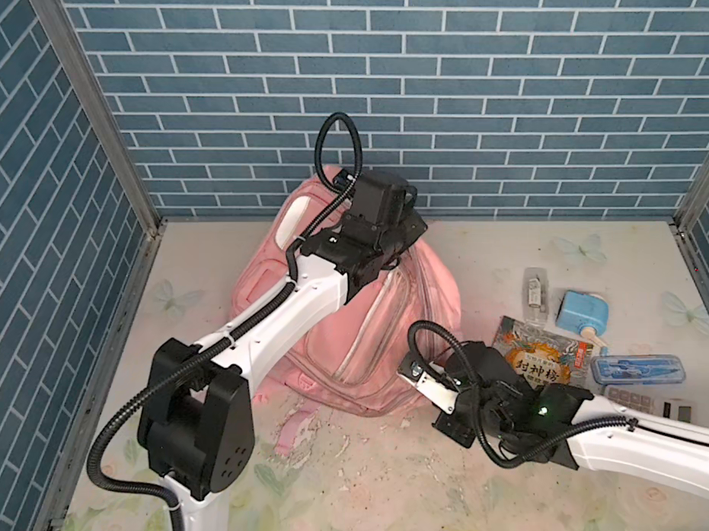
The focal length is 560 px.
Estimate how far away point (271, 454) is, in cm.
90.1
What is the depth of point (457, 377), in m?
0.643
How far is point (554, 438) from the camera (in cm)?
58.2
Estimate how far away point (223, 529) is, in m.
0.615
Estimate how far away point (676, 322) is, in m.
1.080
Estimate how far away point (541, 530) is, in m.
0.831
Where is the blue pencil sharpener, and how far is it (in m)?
(578, 310), 1.025 m
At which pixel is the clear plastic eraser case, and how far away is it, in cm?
(537, 280), 111.6 cm
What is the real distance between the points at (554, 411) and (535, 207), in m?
0.734
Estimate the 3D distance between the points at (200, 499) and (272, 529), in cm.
34.5
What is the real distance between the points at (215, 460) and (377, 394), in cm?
42.7
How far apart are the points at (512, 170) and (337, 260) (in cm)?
65.3
